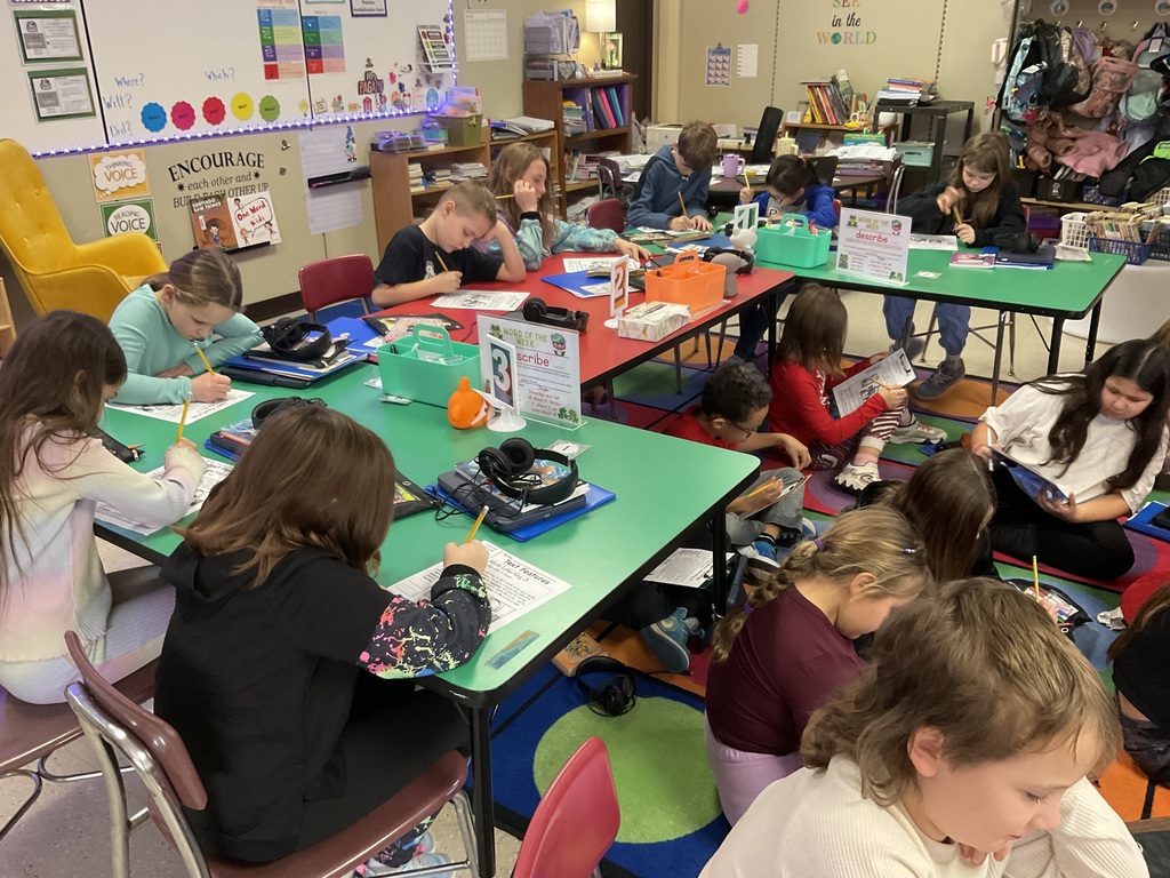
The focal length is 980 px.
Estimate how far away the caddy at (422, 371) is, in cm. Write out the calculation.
Opposite edges: (378, 366), (480, 366)
True span across the view: about 24.5 cm
Span in the image = 480 - 378 = 102 px
Distance = focal length * true span / span in the image = 980 * 24.5 / 102 = 235.4 cm
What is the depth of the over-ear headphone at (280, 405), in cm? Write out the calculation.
Opposite edges: (252, 426), (322, 399)
True span across the view: about 15.7 cm
Span in the image = sqrt((322 - 252)^2 + (426 - 399)^2) = 75 px
Distance = focal length * true span / span in the image = 980 * 15.7 / 75 = 205.1 cm
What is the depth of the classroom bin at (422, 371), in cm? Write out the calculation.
Opposite edges: (378, 366), (480, 366)
True span across the view: about 24.5 cm
Span in the image = 480 - 378 = 102 px
Distance = focal length * true span / span in the image = 980 * 24.5 / 102 = 235.4 cm
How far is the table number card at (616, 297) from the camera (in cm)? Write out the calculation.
Opposite edges: (623, 255), (615, 329)
True span across the view: about 22.0 cm
Span in the image = sqrt((623 - 615)^2 + (329 - 255)^2) = 74 px
Distance = focal length * true span / span in the image = 980 * 22.0 / 74 = 291.4 cm
